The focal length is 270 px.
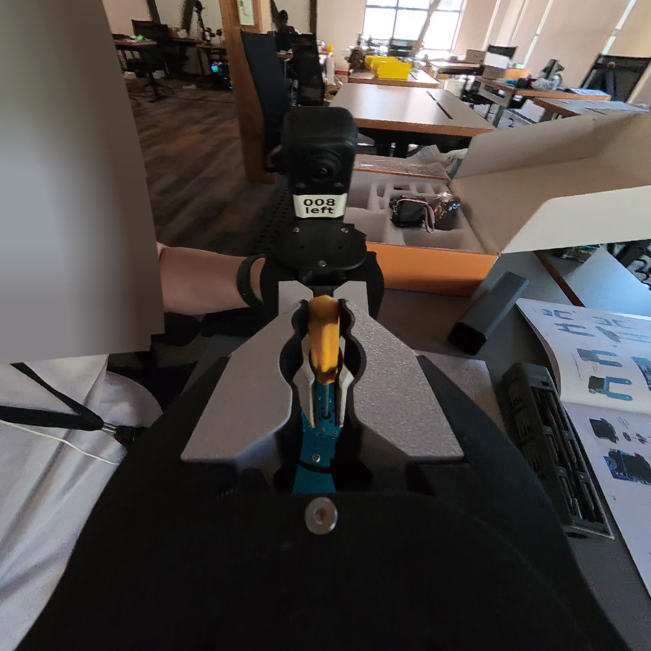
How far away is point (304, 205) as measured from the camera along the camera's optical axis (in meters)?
0.209

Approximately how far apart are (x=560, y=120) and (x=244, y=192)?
2381 millimetres

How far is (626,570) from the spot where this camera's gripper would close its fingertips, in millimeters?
351

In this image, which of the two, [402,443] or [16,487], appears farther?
[16,487]

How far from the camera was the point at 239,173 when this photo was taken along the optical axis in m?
2.760

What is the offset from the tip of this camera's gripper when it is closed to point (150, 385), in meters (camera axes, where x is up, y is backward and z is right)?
(-0.112, -0.296, -0.286)

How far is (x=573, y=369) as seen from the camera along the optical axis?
35.2 cm

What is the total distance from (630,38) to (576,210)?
5.897 m

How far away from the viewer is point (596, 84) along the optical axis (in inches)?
106.98

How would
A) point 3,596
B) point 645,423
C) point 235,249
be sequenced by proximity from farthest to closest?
point 235,249, point 645,423, point 3,596

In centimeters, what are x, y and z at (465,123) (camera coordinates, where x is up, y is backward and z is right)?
(90.2, -121.8, 62.5)

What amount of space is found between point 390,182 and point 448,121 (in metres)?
0.933

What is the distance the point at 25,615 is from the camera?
8.21 inches

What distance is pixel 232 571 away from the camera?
44 mm

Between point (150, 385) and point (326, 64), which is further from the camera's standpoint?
point (326, 64)

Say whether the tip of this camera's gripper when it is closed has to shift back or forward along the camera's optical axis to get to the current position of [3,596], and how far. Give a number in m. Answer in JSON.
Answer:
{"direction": "forward", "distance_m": 0.046}

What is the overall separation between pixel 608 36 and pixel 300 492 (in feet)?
22.127

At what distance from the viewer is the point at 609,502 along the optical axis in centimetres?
26.8

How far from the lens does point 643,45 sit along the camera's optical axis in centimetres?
331.9

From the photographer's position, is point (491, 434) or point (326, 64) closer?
point (491, 434)

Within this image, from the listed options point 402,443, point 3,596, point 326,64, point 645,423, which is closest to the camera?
point 402,443

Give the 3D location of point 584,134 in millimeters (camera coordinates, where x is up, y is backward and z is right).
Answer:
(388, -555, 525)

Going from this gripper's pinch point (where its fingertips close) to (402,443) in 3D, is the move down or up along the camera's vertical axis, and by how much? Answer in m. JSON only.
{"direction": "down", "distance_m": 0.042}

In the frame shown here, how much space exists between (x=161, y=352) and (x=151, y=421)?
1022 mm

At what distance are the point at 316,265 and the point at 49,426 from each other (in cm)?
25.3

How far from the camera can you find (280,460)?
0.073 metres

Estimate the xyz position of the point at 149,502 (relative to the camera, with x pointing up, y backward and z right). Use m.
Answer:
(-0.036, -0.056, -0.036)
